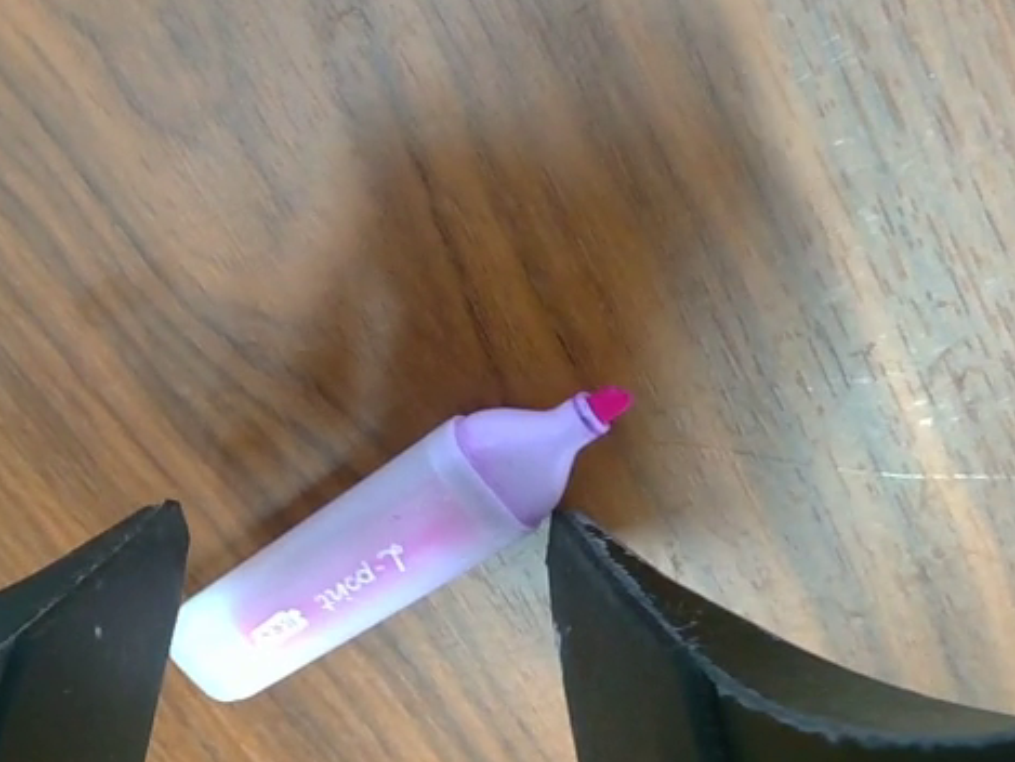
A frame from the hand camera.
Set the gripper width for the lilac pen: how wide is it? In inches, please. Leave out the unit.
0.9

